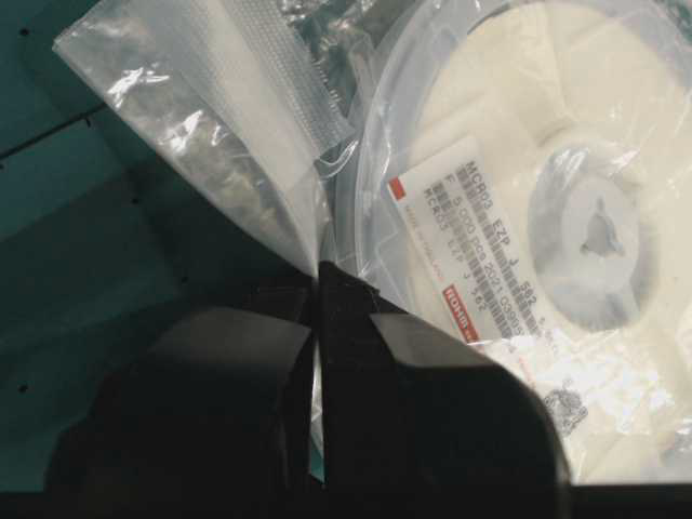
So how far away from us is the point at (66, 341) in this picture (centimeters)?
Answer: 12.9 cm
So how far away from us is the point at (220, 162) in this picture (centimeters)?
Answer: 15.6 cm
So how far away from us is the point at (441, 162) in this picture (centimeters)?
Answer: 17.5 cm
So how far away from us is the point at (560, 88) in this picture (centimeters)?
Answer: 18.9 cm
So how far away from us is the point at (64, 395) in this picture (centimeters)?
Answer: 12.9 cm
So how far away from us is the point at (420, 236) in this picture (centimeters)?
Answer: 17.4 cm
